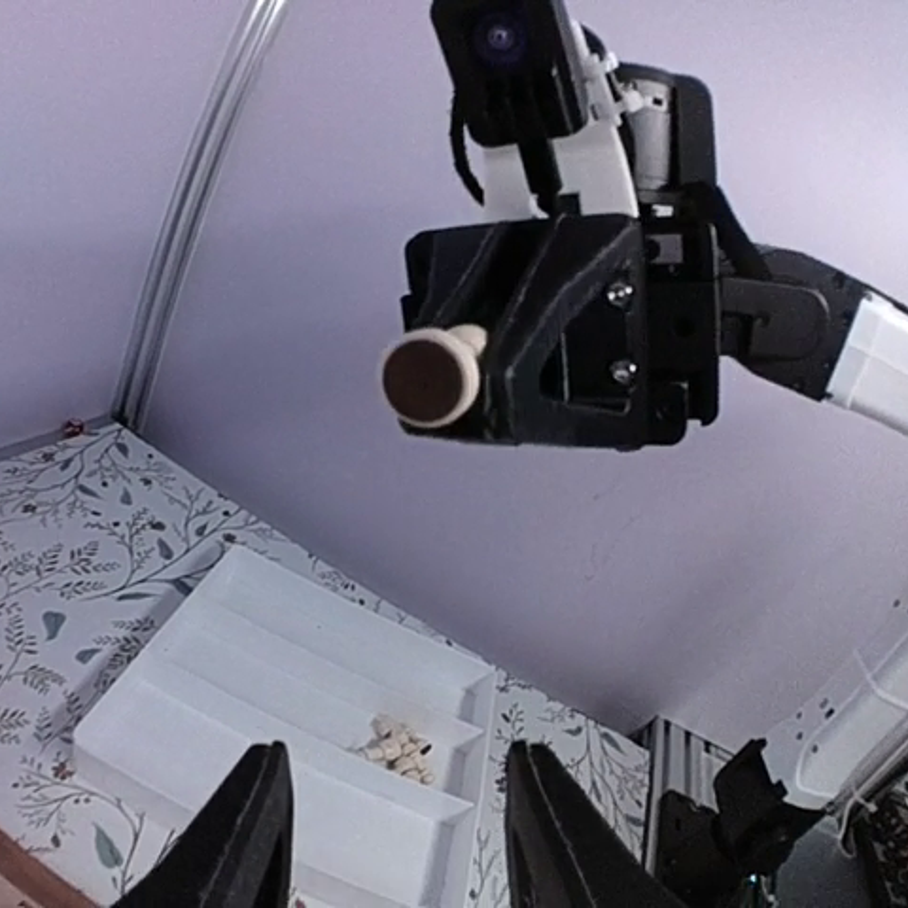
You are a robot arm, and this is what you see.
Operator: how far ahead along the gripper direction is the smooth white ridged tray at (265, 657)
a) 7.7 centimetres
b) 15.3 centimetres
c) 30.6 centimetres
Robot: c) 30.6 centimetres
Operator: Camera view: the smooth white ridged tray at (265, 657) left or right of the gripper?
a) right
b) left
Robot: b) left
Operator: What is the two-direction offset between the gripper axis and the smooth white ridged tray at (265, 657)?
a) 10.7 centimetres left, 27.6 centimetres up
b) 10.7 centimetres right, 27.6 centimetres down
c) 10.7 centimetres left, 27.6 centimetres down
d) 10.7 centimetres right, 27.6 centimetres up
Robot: c) 10.7 centimetres left, 27.6 centimetres down
